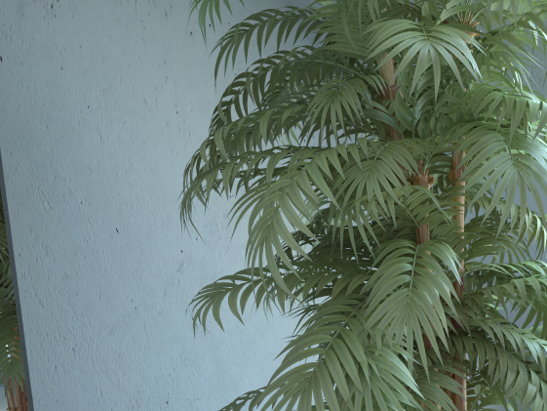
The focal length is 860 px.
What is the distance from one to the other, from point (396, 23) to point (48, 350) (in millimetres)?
1443

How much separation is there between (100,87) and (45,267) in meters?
0.51

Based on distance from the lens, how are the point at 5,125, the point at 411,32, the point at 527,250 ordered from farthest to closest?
the point at 5,125
the point at 527,250
the point at 411,32

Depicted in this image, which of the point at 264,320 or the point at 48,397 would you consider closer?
the point at 48,397

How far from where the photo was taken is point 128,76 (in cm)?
246

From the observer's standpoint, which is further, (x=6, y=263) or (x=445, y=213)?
(x=6, y=263)

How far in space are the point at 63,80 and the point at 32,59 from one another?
94 mm

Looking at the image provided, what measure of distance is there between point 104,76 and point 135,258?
0.50 meters

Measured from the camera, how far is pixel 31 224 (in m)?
2.29

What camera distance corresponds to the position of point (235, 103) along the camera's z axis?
1.74 metres

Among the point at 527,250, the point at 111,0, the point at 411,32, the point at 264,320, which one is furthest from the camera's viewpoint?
the point at 264,320

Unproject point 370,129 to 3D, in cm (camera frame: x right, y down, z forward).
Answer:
(17, -14, 156)

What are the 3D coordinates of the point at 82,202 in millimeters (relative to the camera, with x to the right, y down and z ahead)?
(-506, -6, 2375)

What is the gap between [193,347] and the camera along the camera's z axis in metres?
2.58

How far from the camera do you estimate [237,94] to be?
1.69m

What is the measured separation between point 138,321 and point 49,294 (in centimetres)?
27

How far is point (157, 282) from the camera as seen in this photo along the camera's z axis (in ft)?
8.23

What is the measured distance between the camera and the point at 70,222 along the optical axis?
2354mm

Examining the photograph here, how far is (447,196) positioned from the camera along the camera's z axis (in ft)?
5.31

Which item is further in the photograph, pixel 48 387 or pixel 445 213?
pixel 48 387

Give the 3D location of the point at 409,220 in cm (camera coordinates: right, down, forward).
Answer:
(25, 3, 157)

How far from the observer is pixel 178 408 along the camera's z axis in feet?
8.35

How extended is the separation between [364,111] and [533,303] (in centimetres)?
54
